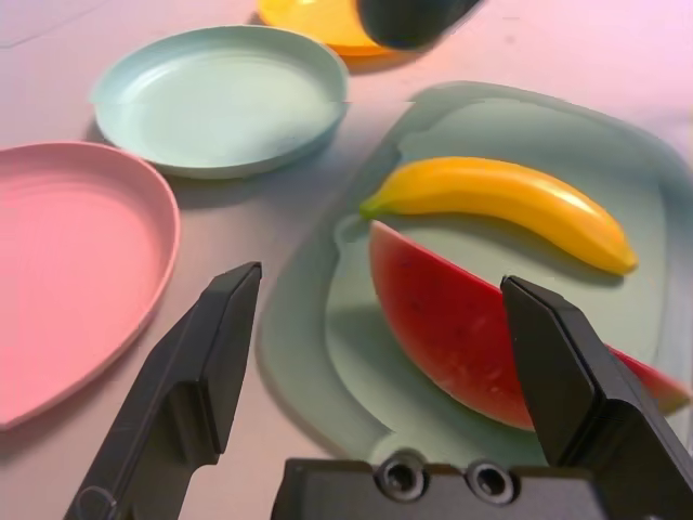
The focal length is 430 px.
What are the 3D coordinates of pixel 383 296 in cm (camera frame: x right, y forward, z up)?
(1.6, 18.5, -1.5)

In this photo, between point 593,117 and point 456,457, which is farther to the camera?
point 593,117

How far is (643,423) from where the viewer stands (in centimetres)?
7.2

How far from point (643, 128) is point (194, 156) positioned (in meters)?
0.346

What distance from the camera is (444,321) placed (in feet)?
0.551

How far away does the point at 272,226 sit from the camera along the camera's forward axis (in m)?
0.276

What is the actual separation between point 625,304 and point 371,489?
23.5cm

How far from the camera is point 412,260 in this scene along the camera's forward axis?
0.170 meters

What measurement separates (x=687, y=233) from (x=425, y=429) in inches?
8.48

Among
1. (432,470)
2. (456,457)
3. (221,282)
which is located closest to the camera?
(432,470)

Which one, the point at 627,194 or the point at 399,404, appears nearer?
the point at 399,404

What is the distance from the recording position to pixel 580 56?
39.9 centimetres

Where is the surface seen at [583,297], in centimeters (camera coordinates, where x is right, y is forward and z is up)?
(13.3, 24.0, -2.0)

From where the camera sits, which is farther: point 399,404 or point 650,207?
point 650,207

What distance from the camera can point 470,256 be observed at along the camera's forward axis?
259 mm

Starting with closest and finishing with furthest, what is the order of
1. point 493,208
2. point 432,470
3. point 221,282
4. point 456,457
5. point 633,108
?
point 432,470 → point 221,282 → point 456,457 → point 493,208 → point 633,108

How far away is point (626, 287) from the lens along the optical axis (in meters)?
0.243

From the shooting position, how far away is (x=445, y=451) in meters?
0.187

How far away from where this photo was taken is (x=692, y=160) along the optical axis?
309 millimetres

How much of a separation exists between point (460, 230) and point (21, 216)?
0.280m

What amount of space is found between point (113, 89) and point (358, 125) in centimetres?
19.8

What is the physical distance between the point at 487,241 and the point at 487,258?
1.4 centimetres

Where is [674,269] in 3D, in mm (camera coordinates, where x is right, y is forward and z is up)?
(193, 250, -4)
